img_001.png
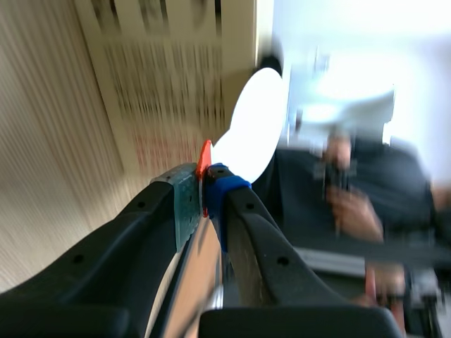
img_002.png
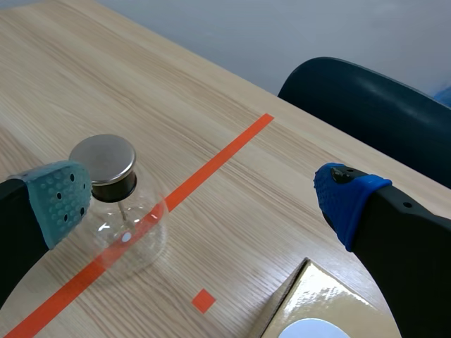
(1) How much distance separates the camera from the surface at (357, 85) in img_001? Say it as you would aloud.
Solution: two hundred fifty centimetres
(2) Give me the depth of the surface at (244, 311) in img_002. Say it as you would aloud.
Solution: thirty centimetres
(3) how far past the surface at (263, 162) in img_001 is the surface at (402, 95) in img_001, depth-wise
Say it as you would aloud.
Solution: two hundred twenty centimetres
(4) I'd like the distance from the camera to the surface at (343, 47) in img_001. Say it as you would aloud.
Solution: two hundred forty-four centimetres
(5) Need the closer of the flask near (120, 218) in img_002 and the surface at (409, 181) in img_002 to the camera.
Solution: the flask near (120, 218) in img_002
